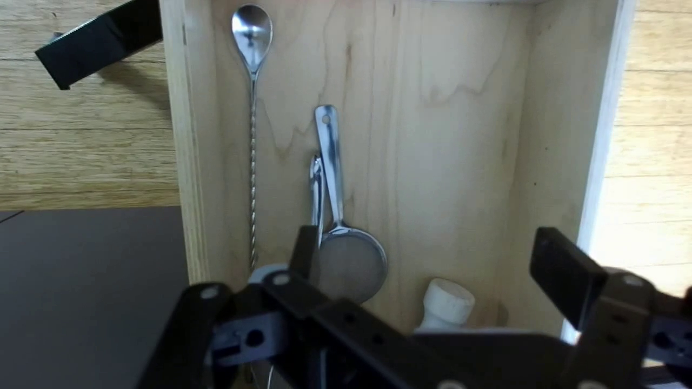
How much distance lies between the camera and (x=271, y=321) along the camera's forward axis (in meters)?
0.11

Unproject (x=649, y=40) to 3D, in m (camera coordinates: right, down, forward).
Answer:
(0.708, -0.367, 0.934)

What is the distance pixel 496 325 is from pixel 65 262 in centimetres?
55.0

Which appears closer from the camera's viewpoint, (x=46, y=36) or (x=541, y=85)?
(x=541, y=85)

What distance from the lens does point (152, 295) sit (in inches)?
18.38

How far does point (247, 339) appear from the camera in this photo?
113 mm

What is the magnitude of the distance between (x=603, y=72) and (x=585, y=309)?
0.591ft

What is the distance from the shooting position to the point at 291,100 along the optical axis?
302 mm

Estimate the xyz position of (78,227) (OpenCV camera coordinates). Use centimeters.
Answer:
(-45.1, 5.3, 66.3)

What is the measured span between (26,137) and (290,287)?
3.107 ft

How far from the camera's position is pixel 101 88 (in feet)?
2.62

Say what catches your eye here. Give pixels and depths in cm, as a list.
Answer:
- open drawer [460, 161]: 33.4 cm

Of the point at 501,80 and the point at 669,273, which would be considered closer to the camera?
the point at 501,80

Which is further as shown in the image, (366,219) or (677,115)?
(677,115)

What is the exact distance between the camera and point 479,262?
0.36m

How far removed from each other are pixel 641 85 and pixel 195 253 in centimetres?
112.4

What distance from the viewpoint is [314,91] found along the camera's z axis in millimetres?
303

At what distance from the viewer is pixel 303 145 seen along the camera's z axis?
0.31 m
